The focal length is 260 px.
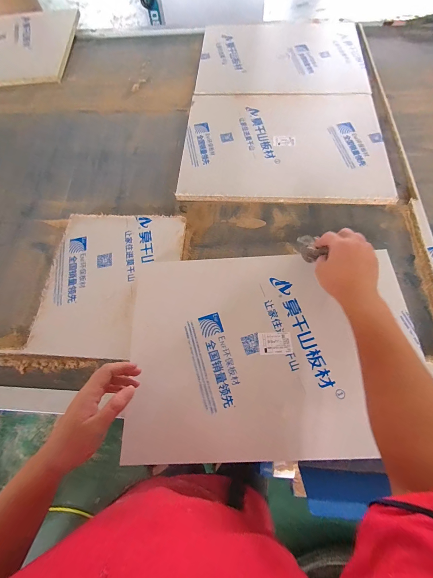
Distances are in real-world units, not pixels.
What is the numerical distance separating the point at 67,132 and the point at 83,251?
1.513 ft

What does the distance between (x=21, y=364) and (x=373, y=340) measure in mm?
632

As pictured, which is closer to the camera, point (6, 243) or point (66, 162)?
point (6, 243)

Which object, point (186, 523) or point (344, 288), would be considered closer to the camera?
point (186, 523)

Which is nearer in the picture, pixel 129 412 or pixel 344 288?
pixel 344 288

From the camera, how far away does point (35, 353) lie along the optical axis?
517 millimetres

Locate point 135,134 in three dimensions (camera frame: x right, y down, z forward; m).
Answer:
(-0.245, -0.467, 0.775)

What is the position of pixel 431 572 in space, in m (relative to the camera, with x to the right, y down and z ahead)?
(0.159, 0.209, 0.190)

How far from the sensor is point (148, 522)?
28.8 centimetres

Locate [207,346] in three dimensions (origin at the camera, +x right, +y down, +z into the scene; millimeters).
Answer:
(-17, 107, 475)

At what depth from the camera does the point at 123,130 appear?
0.78 meters

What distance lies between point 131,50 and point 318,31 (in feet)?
2.25

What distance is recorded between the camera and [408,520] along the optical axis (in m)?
0.22

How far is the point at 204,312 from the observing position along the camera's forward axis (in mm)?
502

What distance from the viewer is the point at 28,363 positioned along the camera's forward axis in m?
0.52

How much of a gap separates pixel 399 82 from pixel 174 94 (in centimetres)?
72.1

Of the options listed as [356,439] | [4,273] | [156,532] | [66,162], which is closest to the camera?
[156,532]

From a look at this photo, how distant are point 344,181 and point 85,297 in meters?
0.68

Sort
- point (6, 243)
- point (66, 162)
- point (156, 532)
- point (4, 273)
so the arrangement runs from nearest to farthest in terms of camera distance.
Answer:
point (156, 532)
point (4, 273)
point (6, 243)
point (66, 162)

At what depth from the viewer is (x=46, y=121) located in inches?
32.38

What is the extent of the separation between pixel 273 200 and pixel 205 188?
176 millimetres

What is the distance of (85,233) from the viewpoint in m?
0.62

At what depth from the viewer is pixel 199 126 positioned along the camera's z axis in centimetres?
74.6
